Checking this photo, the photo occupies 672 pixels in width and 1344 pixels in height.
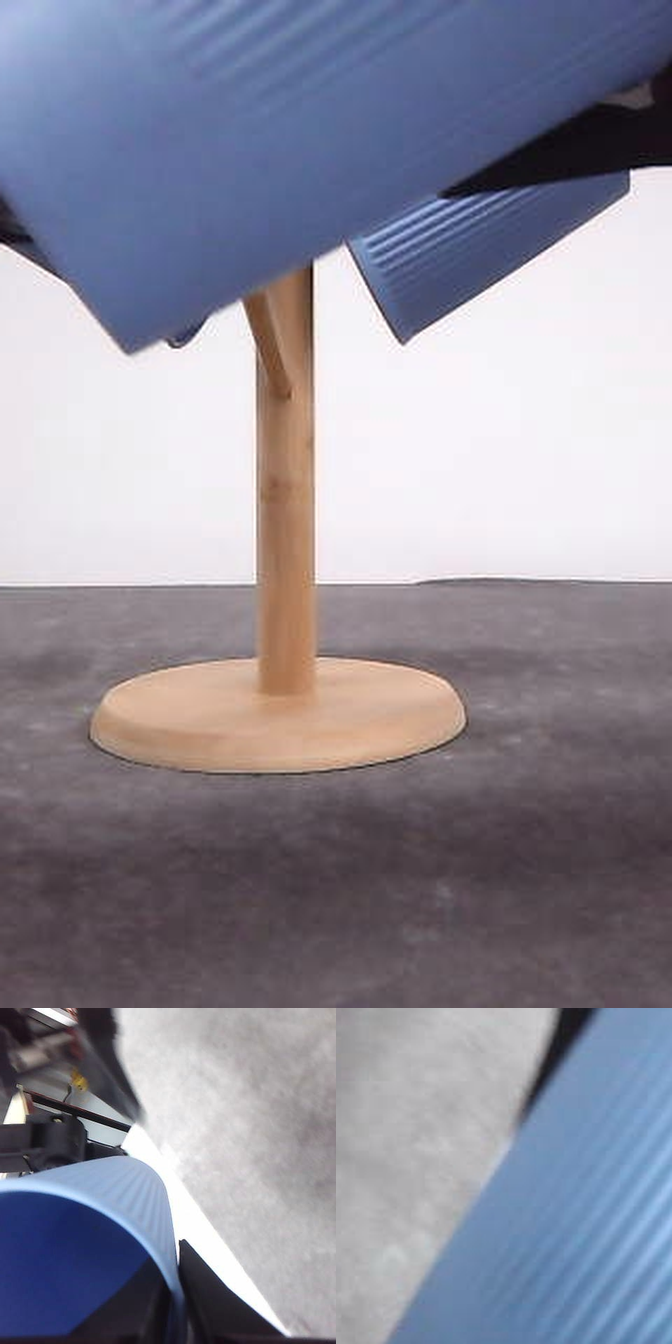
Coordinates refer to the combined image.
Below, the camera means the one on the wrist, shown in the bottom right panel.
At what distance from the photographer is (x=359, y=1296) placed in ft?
1.15

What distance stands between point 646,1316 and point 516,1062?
1.354 ft

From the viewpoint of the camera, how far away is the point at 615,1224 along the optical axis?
0.13m

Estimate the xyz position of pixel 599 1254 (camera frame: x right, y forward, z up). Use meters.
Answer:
(0.015, 0.126, -0.013)

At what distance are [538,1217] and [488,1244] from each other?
0.01m

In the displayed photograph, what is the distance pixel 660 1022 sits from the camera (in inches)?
5.23

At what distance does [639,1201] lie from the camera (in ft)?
0.41

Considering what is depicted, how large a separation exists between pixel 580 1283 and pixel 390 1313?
0.810ft

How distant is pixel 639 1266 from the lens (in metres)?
0.12

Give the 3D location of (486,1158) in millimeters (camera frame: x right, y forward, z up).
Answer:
(-10, 458, 10)

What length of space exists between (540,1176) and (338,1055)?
0.28 m

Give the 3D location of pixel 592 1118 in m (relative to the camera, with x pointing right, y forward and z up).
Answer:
(0.015, 0.133, 0.010)

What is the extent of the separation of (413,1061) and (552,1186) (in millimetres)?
322

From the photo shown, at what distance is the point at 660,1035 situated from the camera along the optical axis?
5.19 inches

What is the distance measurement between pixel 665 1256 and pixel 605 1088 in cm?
3.1

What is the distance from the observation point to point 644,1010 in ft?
0.45

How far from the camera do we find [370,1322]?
35.0 cm

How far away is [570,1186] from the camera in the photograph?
0.13 metres
